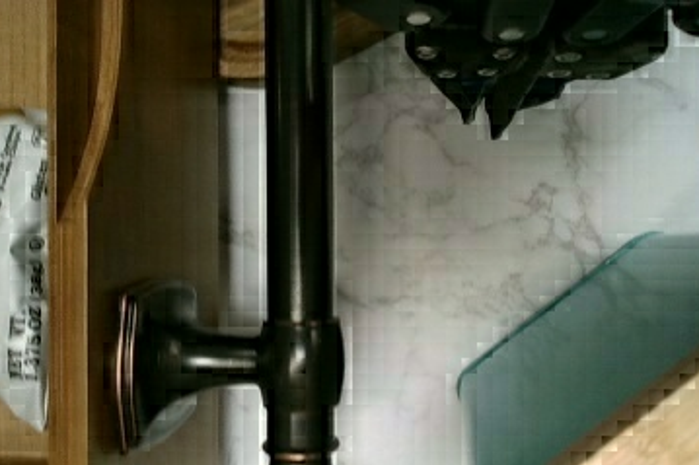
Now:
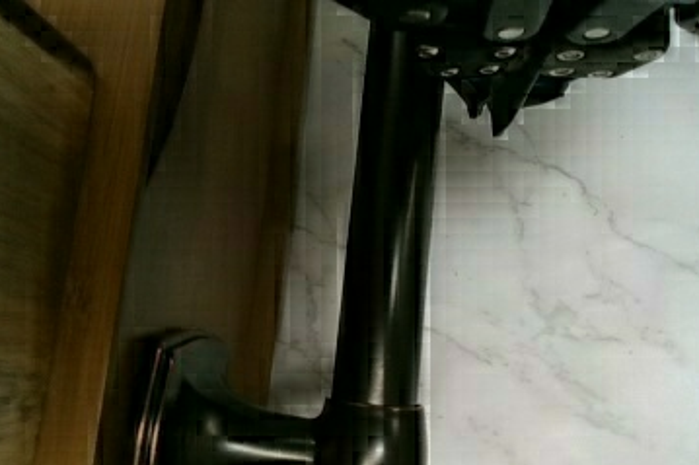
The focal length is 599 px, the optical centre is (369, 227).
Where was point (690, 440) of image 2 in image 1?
hidden
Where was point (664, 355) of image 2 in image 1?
hidden
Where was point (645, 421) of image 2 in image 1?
hidden
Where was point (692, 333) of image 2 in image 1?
hidden
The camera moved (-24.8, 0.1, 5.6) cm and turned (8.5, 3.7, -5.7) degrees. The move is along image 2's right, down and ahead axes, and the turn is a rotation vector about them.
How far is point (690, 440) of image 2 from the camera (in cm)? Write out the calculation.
Same point in image 1: hidden, so can't triangulate
Estimated depth ≈ 21.1 cm
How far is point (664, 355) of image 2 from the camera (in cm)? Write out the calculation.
Same point in image 1: hidden, so can't triangulate
Estimated depth ≈ 21.7 cm
